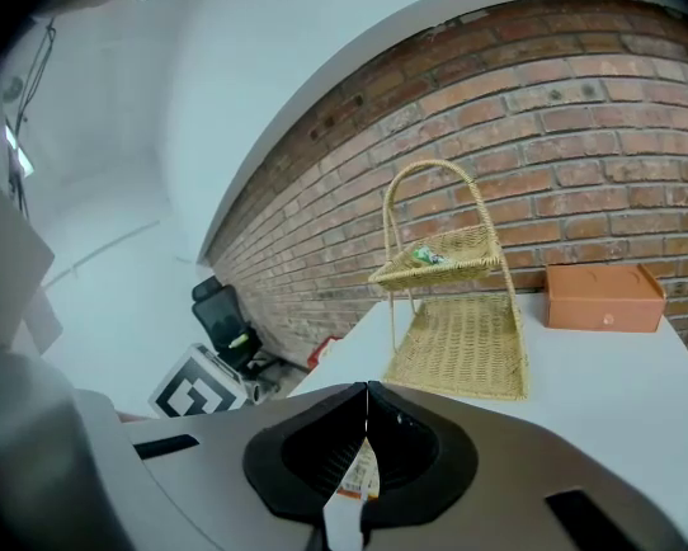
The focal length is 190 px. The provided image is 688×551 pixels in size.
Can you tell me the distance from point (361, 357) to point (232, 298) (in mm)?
1859

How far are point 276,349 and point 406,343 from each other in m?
1.932

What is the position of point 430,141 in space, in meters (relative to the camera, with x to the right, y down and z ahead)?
(0.200, -0.328, 0.385)

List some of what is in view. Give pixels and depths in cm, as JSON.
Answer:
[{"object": "basket", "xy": [460, 335], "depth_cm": 33.6}]

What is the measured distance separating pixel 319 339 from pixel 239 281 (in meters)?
1.039

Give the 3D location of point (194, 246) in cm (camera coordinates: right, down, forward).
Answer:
(-152.8, -30.8, 173.3)

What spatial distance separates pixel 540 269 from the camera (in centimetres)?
32.6

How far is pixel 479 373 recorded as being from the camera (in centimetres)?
23.9

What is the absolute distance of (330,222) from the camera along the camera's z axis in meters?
0.698

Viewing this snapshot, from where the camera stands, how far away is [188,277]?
212.5cm

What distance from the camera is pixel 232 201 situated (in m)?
1.004

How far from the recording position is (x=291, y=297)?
1145mm

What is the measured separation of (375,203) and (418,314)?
345mm

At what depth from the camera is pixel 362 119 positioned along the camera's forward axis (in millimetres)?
460

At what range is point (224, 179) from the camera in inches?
30.81

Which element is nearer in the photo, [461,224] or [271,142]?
[461,224]

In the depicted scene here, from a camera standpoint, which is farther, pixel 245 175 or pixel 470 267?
pixel 245 175

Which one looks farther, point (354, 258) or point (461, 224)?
point (354, 258)
